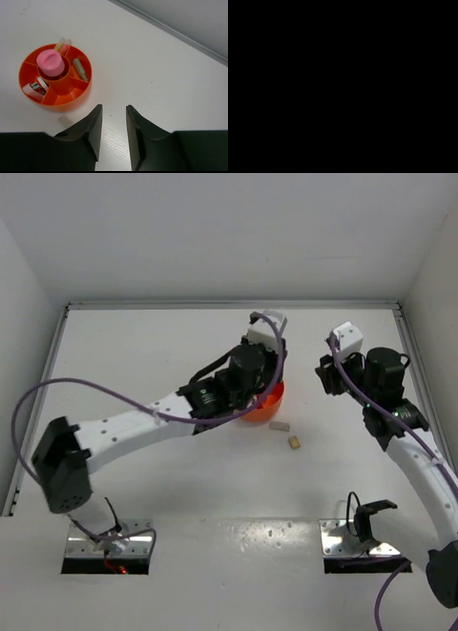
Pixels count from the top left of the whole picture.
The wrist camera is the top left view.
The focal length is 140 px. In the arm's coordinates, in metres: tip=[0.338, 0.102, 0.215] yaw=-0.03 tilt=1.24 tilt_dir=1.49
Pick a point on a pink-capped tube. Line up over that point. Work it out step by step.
Pink-capped tube: at (51, 62)
Where the gripper would land: (102, 128)
Offset right in the picture ≈ -0.100 m
Offset up in the picture ≈ 0.095 m
Picture right, in the arm's axes = (cos(yaw), sin(yaw)) = (cos(-0.03), sin(-0.03)) = (1.000, -0.030)
Picture up, in the arm's axes = (-sin(yaw), cos(yaw)) = (0.030, 1.000)
Move = offset right · picture right + offset up · picture up = -0.100 · (1.000, -0.030) + 0.095 · (0.030, 1.000) = (-0.097, 0.098) m
Goal = tip + move = (0.338, 0.102) + (-0.097, 0.098) = (0.241, 0.200) m
Length of the move = √((-0.097)² + 0.098²) = 0.138 m
Lined up before moving (within 0.02 m)? 0.138 ≥ 0.02, so no
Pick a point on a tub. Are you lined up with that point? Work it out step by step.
Tub: at (73, 102)
Where the gripper would land: (102, 128)
Offset right in the picture ≈ -0.065 m
Offset up in the picture ≈ 0.043 m
Picture right, in the arm's axes = (cos(yaw), sin(yaw)) = (cos(-0.03), sin(-0.03)) = (1.000, -0.030)
Picture up, in the arm's axes = (-sin(yaw), cos(yaw)) = (0.030, 1.000)
Move = offset right · picture right + offset up · picture up = -0.065 · (1.000, -0.030) + 0.043 · (0.030, 1.000) = (-0.064, 0.045) m
Goal = tip + move = (0.338, 0.102) + (-0.064, 0.045) = (0.274, 0.147) m
Length of the move = √((-0.064)² + 0.045²) = 0.078 m
Lined up (within 0.02 m)? 0.078 ≥ 0.02, so no
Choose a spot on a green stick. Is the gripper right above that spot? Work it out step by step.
Green stick: at (80, 69)
Where the gripper would land: (102, 128)
Offset right in the picture ≈ -0.061 m
Offset up in the picture ≈ 0.137 m
Picture right, in the arm's axes = (cos(yaw), sin(yaw)) = (cos(-0.03), sin(-0.03)) = (1.000, -0.030)
Picture up, in the arm's axes = (-sin(yaw), cos(yaw)) = (0.030, 1.000)
Move = offset right · picture right + offset up · picture up = -0.061 · (1.000, -0.030) + 0.137 · (0.030, 1.000) = (-0.057, 0.139) m
Goal = tip + move = (0.338, 0.102) + (-0.057, 0.139) = (0.281, 0.241) m
Length of the move = √((-0.057)² + 0.139²) = 0.150 m
Lined up (within 0.02 m)? 0.150 ≥ 0.02, so no
